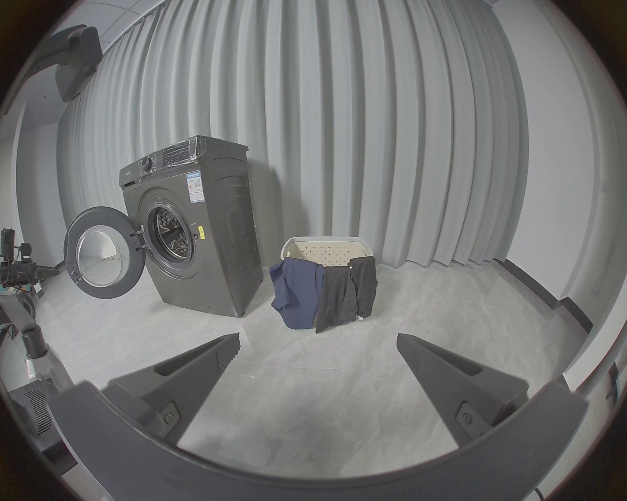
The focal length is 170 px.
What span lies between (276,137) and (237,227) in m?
0.601

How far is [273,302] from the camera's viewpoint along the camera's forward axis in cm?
71.5

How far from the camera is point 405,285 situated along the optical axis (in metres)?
1.050

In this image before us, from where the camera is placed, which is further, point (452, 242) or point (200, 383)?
point (452, 242)

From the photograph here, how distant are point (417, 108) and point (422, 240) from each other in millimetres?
924

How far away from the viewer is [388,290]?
1023mm

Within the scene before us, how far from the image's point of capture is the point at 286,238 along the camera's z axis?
1.161 meters

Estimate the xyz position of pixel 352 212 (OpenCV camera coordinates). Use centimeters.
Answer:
(25.1, -24.7, 107.4)

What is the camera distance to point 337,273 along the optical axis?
25.83 inches

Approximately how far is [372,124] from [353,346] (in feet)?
4.041

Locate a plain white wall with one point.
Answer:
[554,195]

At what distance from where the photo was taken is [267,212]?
115.0 cm

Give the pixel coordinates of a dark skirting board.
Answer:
(542, 291)

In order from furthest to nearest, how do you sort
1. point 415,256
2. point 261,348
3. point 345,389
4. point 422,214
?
point 415,256
point 422,214
point 261,348
point 345,389

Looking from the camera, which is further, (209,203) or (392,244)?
(392,244)

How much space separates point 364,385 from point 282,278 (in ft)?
1.721

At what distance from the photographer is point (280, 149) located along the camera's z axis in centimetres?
91.2

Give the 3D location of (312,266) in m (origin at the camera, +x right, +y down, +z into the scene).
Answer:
(-0.007, 0.061, 0.650)

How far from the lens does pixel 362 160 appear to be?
38.70 inches
